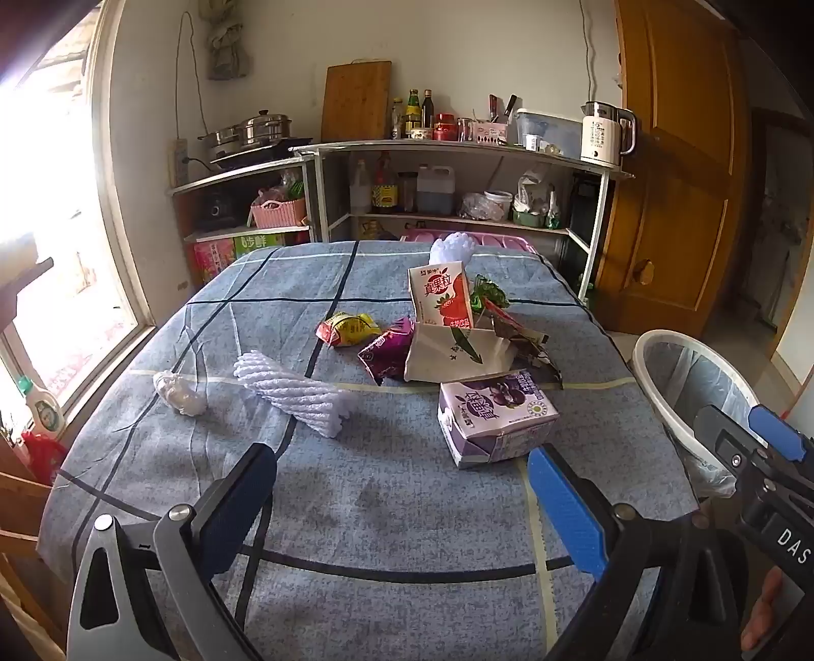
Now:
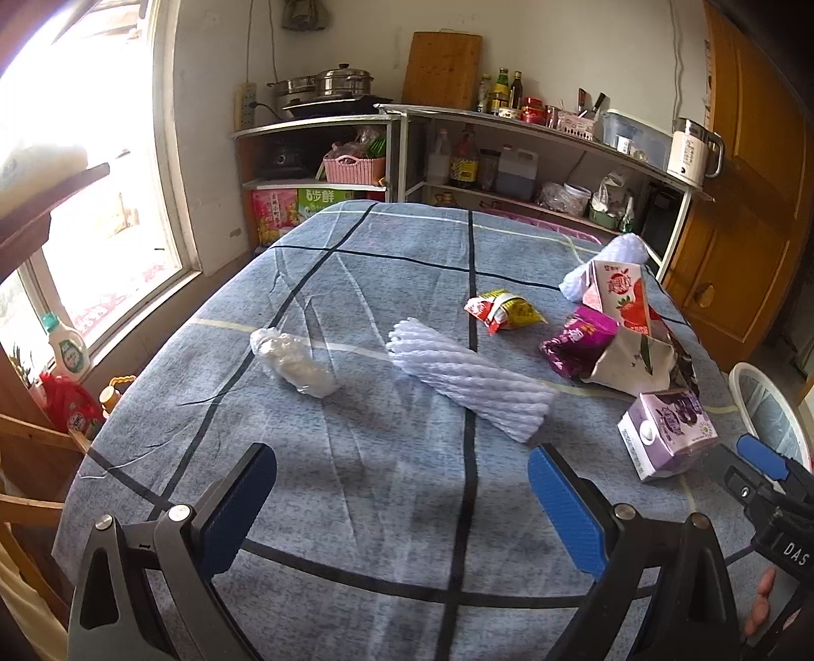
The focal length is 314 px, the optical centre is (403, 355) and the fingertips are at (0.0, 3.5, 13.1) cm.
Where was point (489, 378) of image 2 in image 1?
[290, 387]
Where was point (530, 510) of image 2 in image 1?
[317, 489]
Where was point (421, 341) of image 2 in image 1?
[251, 366]
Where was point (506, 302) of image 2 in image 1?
[338, 323]
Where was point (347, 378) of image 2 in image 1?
[214, 401]
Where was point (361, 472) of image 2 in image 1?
[206, 463]
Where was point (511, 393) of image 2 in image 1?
[304, 397]
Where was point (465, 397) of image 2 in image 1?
[281, 405]
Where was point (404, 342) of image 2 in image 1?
[242, 369]
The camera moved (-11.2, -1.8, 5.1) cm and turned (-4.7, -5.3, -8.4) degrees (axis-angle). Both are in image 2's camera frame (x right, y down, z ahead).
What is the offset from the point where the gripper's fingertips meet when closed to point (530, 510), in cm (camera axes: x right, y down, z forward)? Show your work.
In image 1: (317, 489)
Lens distortion: too large to triangulate
Depth ≈ 13.7 cm
Right of the camera ≈ 6.5 cm
Down from the camera ≈ 8.0 cm
Offset = (right, down, depth) - fingertips = (6.5, 8.0, 13.7) - (0.0, 3.5, 13.1) = (6.5, 4.5, 0.6) cm
Between the fingers? no
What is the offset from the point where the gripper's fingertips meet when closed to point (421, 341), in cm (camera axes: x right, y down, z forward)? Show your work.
In image 1: (251, 366)
Lens distortion: too large to triangulate
Depth ≈ 19.4 cm
Right of the camera = (x - centre x) · depth / focal length = (421 - 403) · 19.4 / 314 = 1.1 cm
Down from the camera = (y - centre y) · depth / focal length = (341 - 355) · 19.4 / 314 = -0.9 cm
Offset = (right, down, depth) - fingertips = (1.1, -0.9, 19.4) - (0.0, 3.5, 13.1) = (1.1, -4.4, 6.3) cm
Between the fingers? no
